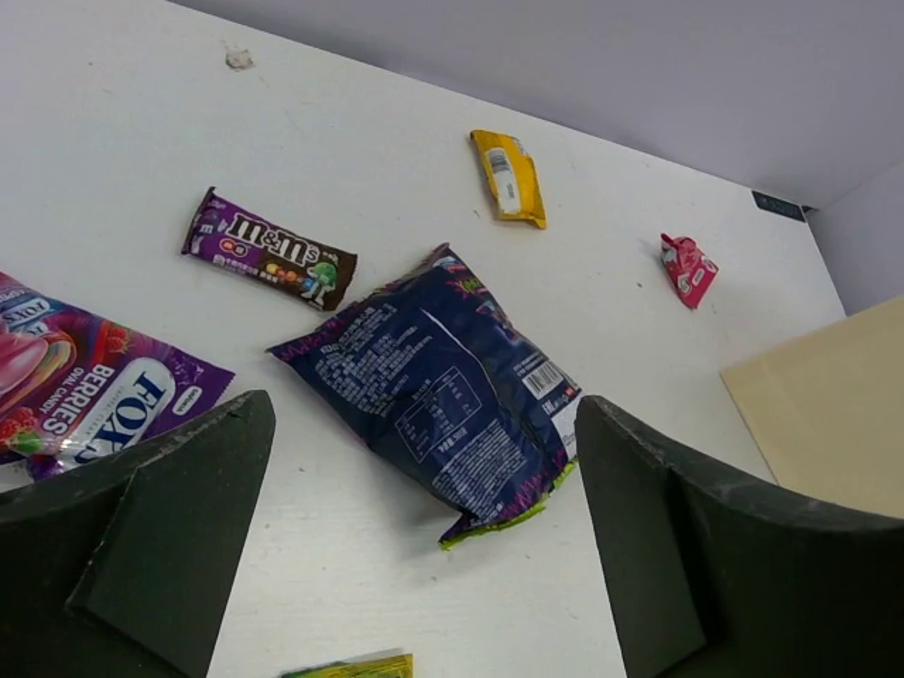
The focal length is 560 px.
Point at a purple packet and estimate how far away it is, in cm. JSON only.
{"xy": [230, 239], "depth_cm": 42.2}
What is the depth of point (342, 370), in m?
0.38
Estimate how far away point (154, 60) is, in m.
0.48
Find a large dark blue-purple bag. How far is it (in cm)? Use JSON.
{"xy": [425, 367], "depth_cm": 37.7}
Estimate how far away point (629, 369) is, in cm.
55.9
